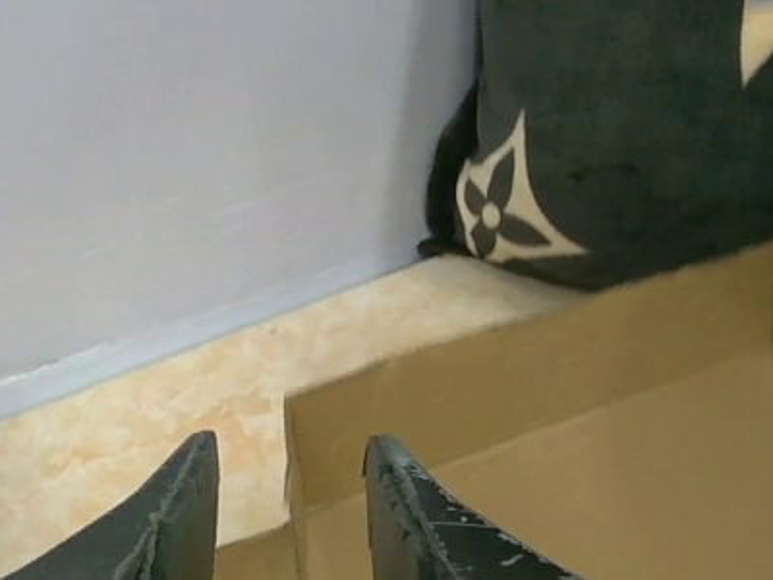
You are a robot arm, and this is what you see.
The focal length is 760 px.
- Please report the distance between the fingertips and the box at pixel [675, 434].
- About 287 mm.
